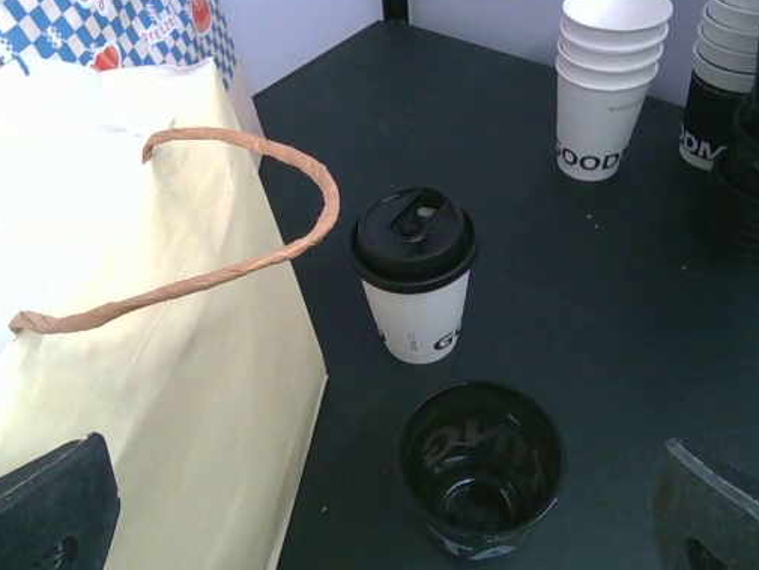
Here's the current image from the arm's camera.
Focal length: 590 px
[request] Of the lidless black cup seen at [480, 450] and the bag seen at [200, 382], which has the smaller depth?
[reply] bag
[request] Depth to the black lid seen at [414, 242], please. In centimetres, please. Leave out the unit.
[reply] 38.1
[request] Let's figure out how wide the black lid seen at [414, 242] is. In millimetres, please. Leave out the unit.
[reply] 83
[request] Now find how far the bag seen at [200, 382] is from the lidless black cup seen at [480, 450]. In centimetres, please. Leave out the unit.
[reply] 20.1
